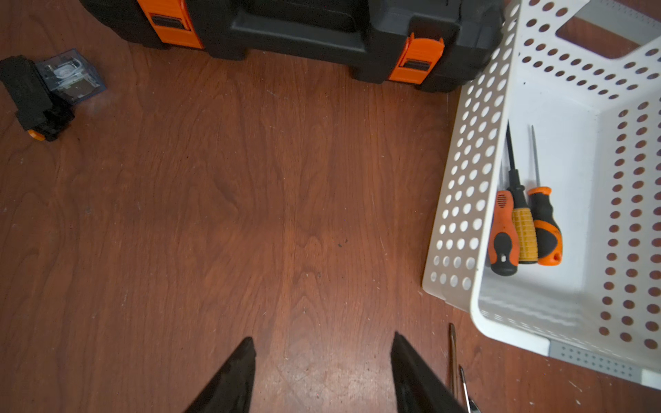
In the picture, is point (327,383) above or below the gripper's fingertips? Below
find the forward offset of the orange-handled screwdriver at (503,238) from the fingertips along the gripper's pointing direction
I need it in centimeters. 13.6 cm
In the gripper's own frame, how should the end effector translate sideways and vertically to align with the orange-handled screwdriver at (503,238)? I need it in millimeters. Right: 184 mm and down: 41 mm
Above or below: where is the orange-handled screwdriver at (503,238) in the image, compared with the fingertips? Above
